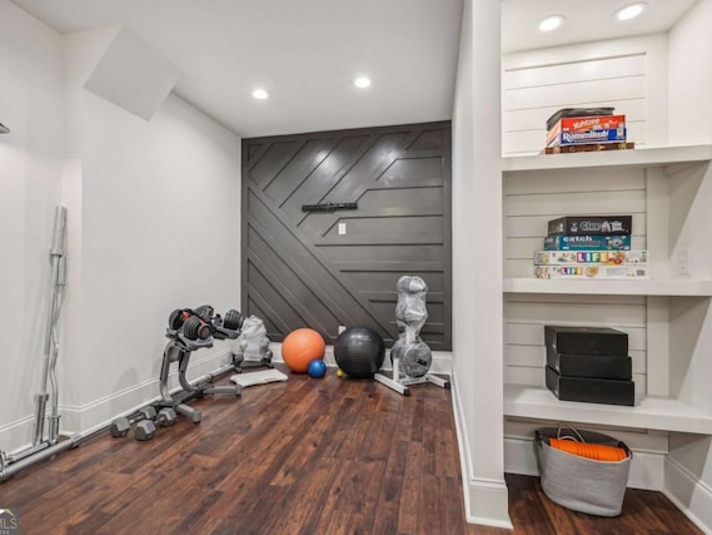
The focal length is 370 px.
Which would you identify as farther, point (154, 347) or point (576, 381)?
point (154, 347)

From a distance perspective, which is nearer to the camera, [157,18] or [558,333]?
[558,333]

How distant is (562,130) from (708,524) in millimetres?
1823

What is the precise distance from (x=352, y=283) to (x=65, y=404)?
283 centimetres

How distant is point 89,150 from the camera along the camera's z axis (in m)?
2.51

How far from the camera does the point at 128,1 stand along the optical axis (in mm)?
2227

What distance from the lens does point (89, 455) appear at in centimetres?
219

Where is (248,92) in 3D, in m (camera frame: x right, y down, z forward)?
(-1.01, -1.63, 3.40)

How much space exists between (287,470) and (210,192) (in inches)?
118

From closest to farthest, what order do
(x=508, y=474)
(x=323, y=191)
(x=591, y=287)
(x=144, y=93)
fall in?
(x=591, y=287) < (x=508, y=474) < (x=144, y=93) < (x=323, y=191)

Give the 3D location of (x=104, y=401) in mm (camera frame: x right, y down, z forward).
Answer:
(-1835, 976, 2608)

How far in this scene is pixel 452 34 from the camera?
2.65 m

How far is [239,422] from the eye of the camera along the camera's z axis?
2.70 metres

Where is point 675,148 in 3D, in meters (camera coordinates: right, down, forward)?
(1.38, -0.51, 1.66)

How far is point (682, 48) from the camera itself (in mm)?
1837

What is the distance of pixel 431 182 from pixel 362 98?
1206 millimetres

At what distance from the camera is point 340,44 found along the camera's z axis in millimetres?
2724

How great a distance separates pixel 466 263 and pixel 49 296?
2.72 m

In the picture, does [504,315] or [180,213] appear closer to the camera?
[504,315]

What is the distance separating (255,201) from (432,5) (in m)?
2.95

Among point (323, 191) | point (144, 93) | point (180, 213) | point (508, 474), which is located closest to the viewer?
point (508, 474)

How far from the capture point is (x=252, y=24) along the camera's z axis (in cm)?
247

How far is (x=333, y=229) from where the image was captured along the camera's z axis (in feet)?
14.5
